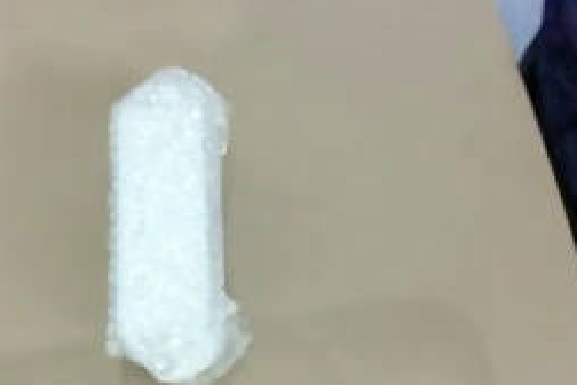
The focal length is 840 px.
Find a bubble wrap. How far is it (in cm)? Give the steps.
Pixel: (177, 324)
Opposite edges: (111, 230), (223, 230)
Apparent size = 223 - 111 = 112 px
Physical size ≈ 5.8 cm
Distance = focal length * physical size / apparent size = 840 * 5.8 / 112 = 43.5 cm
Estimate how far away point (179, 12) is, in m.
0.562
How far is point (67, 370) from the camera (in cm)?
48.4
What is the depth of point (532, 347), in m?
0.500
